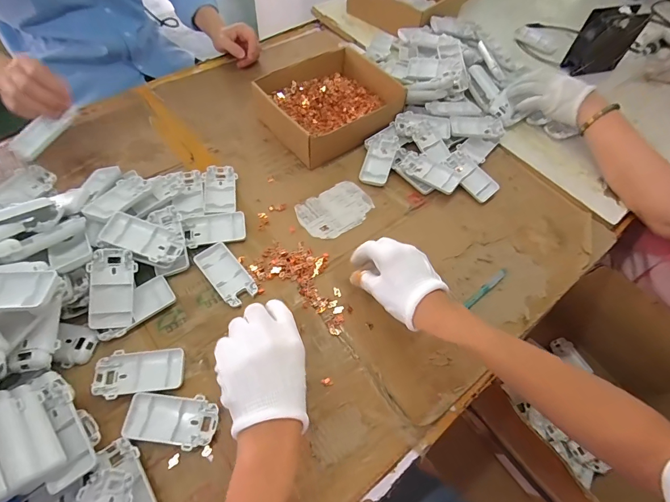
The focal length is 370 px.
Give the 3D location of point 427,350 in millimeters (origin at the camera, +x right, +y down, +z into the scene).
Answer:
(116, 124, 463)

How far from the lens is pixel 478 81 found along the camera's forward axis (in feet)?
2.287

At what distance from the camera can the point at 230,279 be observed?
494mm

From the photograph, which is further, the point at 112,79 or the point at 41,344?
the point at 112,79

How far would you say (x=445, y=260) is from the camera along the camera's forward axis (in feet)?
1.766

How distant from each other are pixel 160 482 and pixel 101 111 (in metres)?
0.602

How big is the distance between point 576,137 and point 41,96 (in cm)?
81.2

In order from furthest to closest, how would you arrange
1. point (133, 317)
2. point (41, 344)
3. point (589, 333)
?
point (589, 333), point (133, 317), point (41, 344)

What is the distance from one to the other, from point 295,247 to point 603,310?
0.619m

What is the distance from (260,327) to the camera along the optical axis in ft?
1.155

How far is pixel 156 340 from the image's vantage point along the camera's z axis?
45.0cm

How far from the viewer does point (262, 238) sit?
1.741 feet

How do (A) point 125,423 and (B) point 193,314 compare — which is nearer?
(A) point 125,423

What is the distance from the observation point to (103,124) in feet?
2.094

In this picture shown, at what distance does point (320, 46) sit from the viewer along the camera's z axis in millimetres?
785

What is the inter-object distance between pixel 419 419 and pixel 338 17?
83.4cm

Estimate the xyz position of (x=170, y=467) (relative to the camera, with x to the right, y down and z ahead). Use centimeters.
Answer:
(-17.2, 22.7, 38.8)

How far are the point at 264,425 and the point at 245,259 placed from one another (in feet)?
0.817

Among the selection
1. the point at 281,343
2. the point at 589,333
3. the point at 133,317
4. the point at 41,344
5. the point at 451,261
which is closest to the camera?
the point at 281,343

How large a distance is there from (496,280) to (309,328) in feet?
0.884

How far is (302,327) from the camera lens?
0.472 metres

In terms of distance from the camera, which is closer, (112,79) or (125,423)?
(125,423)

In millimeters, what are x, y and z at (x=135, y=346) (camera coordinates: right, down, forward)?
(-239, 114, 444)
